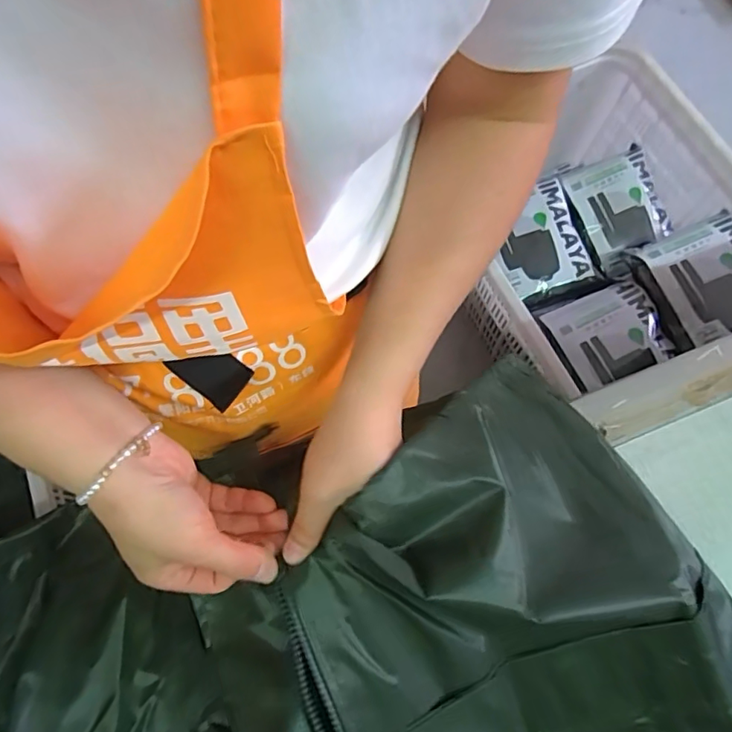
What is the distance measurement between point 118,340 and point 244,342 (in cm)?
6.2

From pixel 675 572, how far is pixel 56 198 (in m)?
0.373

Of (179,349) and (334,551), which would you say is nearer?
(179,349)

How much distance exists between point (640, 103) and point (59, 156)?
128.4cm

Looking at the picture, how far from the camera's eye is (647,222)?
1.188 m

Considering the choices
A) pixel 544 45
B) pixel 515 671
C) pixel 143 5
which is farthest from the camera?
pixel 515 671

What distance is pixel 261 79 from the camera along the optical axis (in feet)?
0.549

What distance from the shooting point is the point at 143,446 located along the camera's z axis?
11.27 inches

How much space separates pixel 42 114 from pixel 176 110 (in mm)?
40

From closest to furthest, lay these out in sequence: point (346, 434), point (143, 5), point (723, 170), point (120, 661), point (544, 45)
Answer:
point (143, 5) → point (544, 45) → point (346, 434) → point (120, 661) → point (723, 170)

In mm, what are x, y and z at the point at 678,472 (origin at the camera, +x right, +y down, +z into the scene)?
(263, 89, 442)

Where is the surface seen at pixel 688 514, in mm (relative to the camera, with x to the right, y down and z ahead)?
(263, 121, 429)

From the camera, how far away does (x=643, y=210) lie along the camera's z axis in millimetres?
1179

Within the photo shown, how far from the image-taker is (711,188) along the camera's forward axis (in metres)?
1.092

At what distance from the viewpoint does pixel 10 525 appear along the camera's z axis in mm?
970

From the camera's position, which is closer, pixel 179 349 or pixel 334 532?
pixel 179 349

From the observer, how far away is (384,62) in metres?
0.179

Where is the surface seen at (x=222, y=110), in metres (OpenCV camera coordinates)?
(-0.047, -0.083, 0.171)

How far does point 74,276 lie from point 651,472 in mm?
442

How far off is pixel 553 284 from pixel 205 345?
96.2 centimetres

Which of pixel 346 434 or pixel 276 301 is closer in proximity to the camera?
pixel 276 301

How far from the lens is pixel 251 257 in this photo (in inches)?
9.04

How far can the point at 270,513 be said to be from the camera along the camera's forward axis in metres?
0.332
